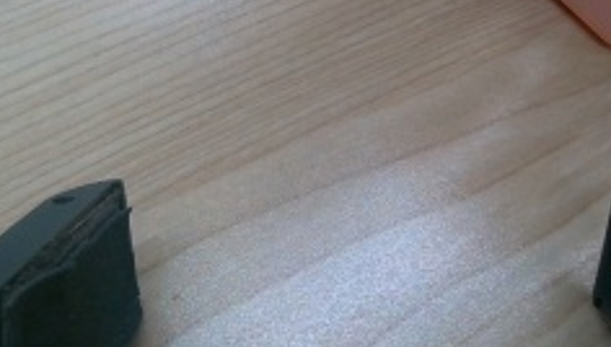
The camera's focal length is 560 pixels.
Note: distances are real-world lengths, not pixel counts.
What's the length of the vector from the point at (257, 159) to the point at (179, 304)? around 3.3 cm
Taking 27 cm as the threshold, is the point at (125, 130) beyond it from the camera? no
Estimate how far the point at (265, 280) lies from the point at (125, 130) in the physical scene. around 4.4 cm
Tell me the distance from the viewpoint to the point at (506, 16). around 13.4 cm
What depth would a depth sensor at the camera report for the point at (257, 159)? around 11.6 cm
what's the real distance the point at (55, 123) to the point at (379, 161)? around 6.8 cm
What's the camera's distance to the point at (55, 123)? around 12.1 cm
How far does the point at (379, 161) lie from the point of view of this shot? around 11.6 cm
